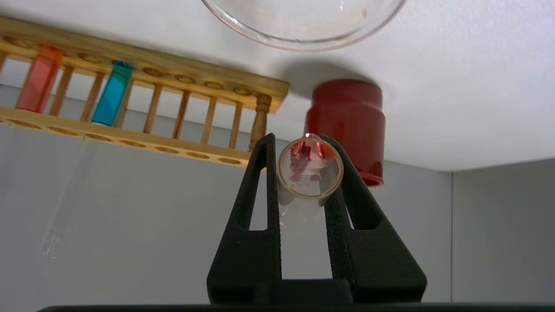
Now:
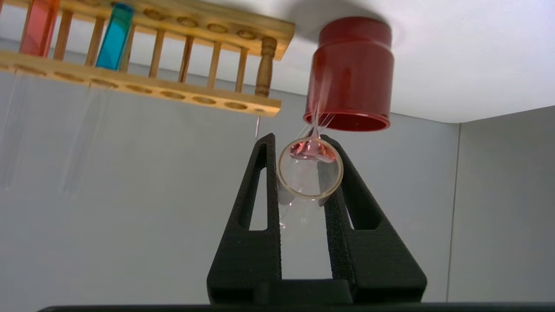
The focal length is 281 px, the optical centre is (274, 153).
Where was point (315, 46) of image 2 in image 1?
[309, 103]
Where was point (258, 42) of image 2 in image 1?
[253, 98]
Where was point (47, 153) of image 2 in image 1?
[33, 200]
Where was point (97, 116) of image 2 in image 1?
[89, 163]
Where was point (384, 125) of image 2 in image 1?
[377, 183]
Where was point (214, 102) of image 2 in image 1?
[207, 157]
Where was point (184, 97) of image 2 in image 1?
[177, 152]
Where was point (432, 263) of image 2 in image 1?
out of view
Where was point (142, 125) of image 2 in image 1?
[134, 172]
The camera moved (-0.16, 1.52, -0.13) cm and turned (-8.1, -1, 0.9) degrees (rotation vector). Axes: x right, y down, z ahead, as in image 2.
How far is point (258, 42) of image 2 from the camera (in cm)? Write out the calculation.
In image 1: (253, 98)
Lens distortion: small
With the camera's turn undone = (253, 98) rotated by (8.1, 1, -0.9) degrees = (256, 56)
Parallax in y = 56 - 42 = 14 px
Pixels from centre = 56 - 153 = -97 px
Depth = (focal length · move down - pixels from centre · move ahead) / parallax = (281 · 1.52 - (-97) · (-0.13)) / 14 = (427.12 - 12.61) / 14 = 414.51 / 14 = 29.6 cm
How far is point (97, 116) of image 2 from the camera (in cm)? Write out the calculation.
In image 1: (89, 163)
Lens distortion: small
With the camera's turn undone = (89, 163) rotated by (8.1, 1, -0.9) degrees = (95, 126)
Parallax in y = 126 - 116 = 10 px
Pixels from centre = 126 - 153 = -27 px
Depth = (focal length · move down - pixels from centre · move ahead) / parallax = (281 · 1.52 - (-27) · (-0.13)) / 10 = (427.12 - 3.51) / 10 = 423.61 / 10 = 42.4 cm
